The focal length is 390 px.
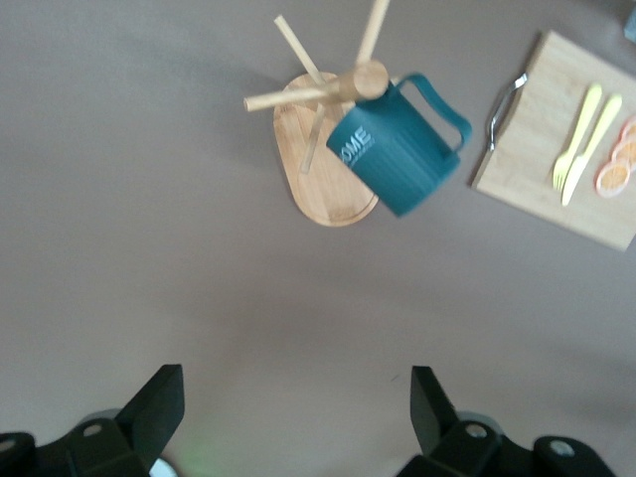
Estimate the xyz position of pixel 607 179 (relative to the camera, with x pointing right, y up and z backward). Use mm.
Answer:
(467, 103, -622)

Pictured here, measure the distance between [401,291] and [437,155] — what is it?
36.5 cm

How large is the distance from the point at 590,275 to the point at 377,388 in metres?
0.443

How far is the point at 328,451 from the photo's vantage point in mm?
724

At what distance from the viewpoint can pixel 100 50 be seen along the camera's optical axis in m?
0.473

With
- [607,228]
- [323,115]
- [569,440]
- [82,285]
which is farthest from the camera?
[607,228]

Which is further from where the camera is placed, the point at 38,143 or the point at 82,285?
the point at 82,285

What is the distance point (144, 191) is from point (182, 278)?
13.8cm

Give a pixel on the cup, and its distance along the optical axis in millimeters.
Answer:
(393,154), 316 millimeters

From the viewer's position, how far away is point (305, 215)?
1.902 ft

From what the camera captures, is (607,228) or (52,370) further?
(607,228)

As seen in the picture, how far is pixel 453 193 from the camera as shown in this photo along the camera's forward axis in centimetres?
60.9

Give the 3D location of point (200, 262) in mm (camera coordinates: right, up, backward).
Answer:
(-181, -30, -575)

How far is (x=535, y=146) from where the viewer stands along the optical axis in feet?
1.934

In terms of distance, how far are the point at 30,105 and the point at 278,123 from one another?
1.018 ft

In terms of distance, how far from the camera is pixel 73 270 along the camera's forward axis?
54.7cm

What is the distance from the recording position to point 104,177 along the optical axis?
0.518 m

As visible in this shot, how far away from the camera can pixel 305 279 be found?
0.611 metres

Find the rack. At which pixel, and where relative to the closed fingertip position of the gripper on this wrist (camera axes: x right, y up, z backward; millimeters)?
(315, 179), offset (2, 154, -392)
